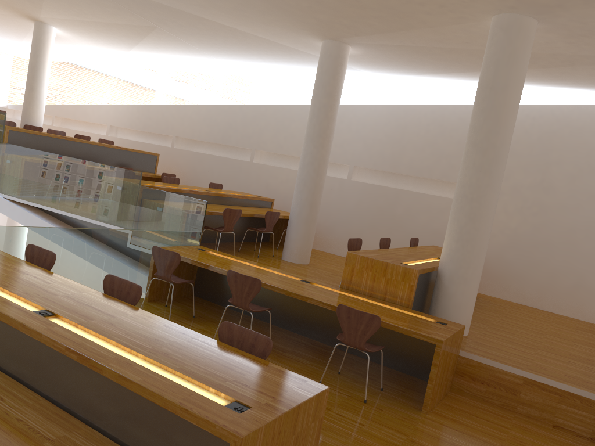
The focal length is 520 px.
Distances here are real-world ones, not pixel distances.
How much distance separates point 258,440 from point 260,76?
9192 millimetres

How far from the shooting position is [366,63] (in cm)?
828

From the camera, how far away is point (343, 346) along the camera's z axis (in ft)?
17.0

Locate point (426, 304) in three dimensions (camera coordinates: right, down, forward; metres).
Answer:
(1.35, 0.86, 5.42)

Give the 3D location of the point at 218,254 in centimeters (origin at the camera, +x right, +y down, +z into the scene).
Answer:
(-91, 36, 588)

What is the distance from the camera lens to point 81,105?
1305 centimetres

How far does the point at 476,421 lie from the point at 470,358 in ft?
2.14

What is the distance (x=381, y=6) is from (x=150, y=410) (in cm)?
481

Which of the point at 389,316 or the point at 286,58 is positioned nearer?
the point at 389,316

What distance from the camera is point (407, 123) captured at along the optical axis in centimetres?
873

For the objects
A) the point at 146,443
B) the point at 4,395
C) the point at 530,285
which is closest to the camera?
the point at 146,443

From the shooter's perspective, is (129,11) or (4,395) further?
(129,11)

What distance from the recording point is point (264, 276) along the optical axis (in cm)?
510

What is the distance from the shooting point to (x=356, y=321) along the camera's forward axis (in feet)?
13.4

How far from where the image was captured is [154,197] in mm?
6538

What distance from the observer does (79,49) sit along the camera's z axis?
12.4 metres

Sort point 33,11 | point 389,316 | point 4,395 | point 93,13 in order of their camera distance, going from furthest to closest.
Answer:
point 33,11, point 93,13, point 389,316, point 4,395

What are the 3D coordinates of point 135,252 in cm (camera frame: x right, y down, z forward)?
(-172, 32, 548)

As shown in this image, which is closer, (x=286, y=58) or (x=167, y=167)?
(x=286, y=58)

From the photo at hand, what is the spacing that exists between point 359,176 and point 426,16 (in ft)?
13.5

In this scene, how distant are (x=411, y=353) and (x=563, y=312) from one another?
386 cm

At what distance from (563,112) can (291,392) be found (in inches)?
269

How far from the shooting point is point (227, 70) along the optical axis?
1086cm
